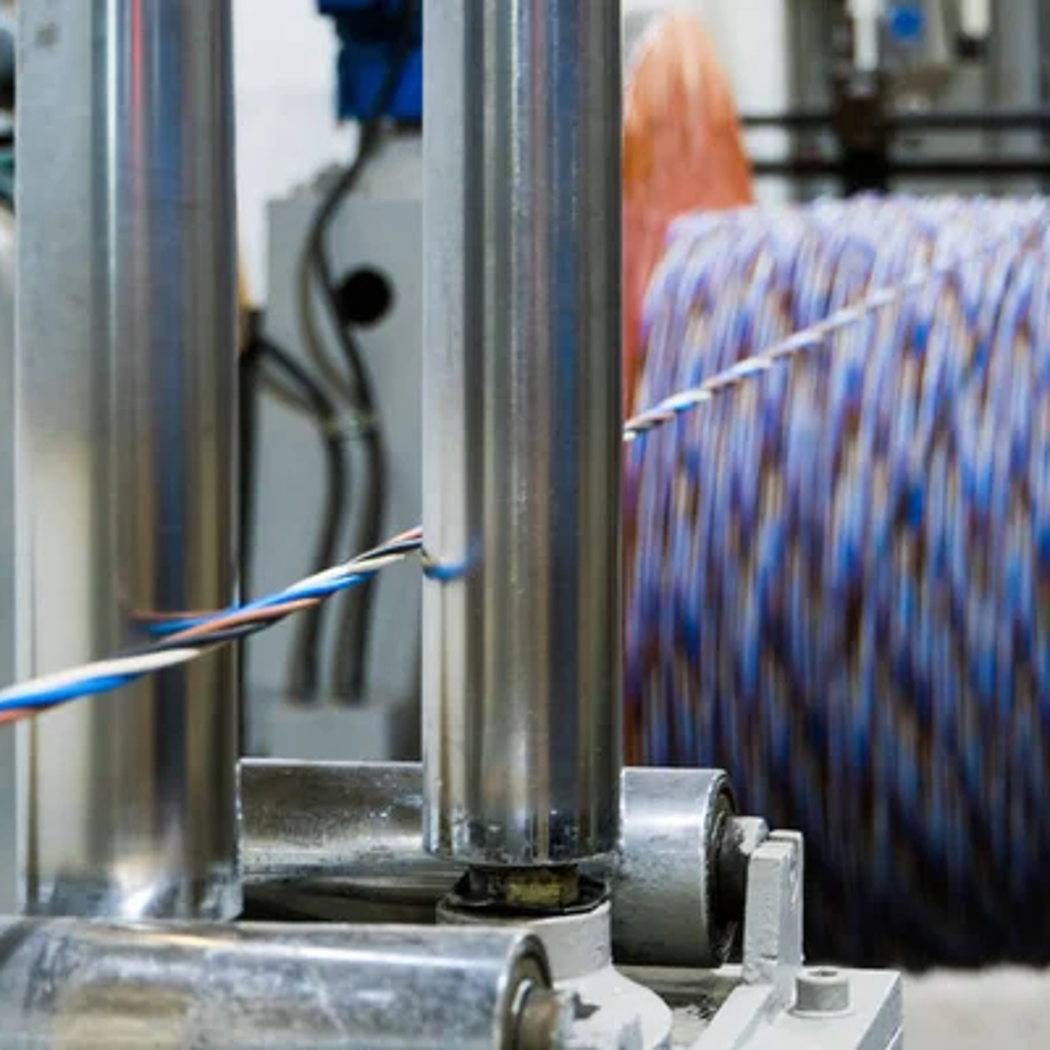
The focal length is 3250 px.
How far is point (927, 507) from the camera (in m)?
2.887
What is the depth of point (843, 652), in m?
2.898
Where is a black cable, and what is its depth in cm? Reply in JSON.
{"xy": [358, 379], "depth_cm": 303.8}
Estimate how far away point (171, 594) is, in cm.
175.0
